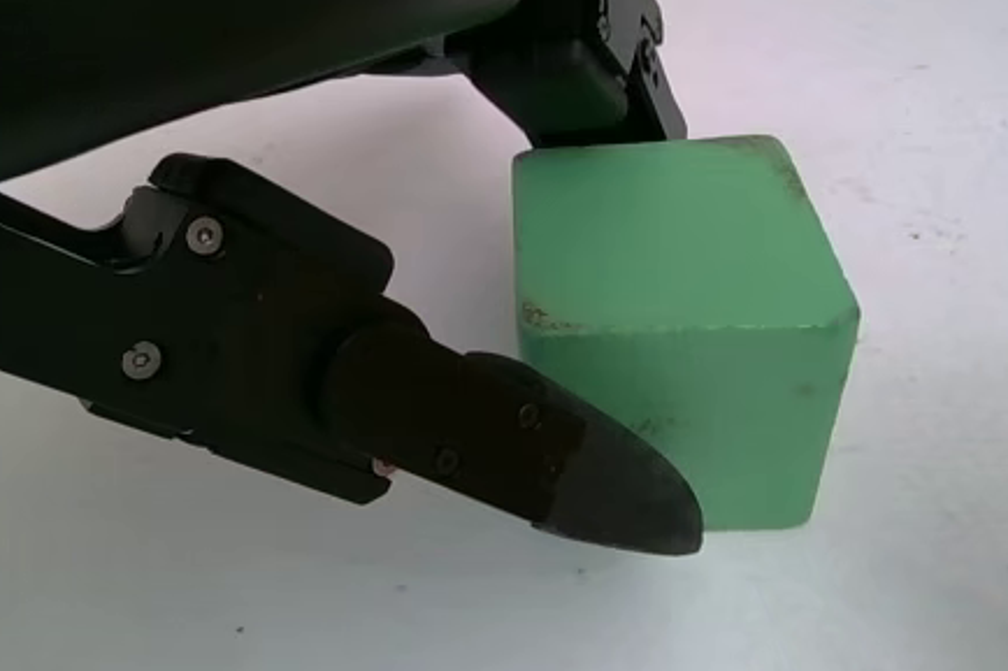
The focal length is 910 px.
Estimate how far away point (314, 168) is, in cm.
23.9
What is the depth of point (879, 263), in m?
0.187
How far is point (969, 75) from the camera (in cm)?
23.8
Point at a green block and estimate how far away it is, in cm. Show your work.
Pixel: (688, 300)
Edges: (521, 346), (857, 327)
Apparent size = √((857 - 521)² + (346 - 327)²) = 337 px
Real size ≈ 4.3 cm
Distance = focal length · real size / apparent size = 910 · 4.3 / 337 = 11.6 cm
